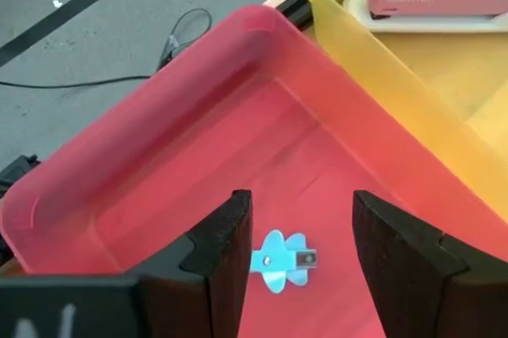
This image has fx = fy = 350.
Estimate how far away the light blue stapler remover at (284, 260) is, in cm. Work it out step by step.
True size ~ 3.7 cm
Edge pixels: (264, 241), (306, 282)
Size in the image = sqrt((306 - 264)**2 + (282 - 241)**2) = 59 px
Depth = focal length * true size / size in the image = 350 * 3.7 / 59 = 21.9 cm
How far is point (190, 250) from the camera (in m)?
0.067
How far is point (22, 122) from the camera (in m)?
1.166
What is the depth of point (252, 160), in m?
0.242
